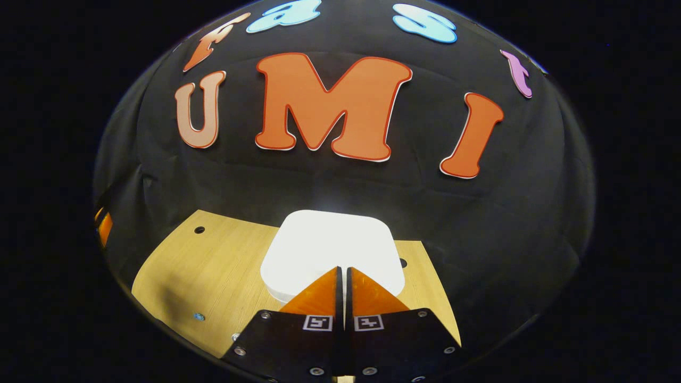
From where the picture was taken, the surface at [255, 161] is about 0.435 m away.
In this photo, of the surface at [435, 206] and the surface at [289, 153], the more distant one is the surface at [435, 206].
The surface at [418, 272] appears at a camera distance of 0.511 m.
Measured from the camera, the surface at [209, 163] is 0.439 m away.
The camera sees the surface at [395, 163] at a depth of 0.424 m.
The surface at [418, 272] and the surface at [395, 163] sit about 0.441 m from each other.
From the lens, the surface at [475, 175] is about 0.414 m away.
